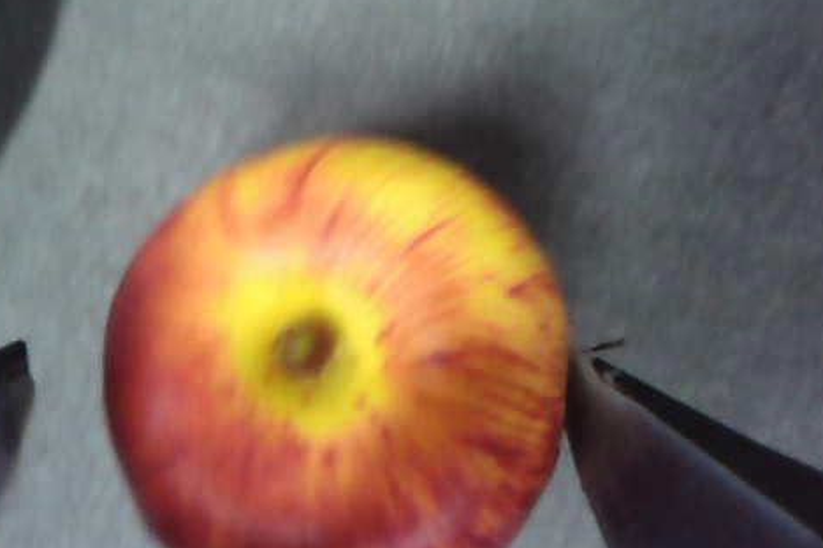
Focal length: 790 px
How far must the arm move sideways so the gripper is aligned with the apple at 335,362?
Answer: 0.005 m to the right
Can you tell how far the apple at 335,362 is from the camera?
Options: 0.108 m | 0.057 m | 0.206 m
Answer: 0.108 m
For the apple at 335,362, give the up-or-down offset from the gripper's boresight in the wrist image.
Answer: 0.014 m up
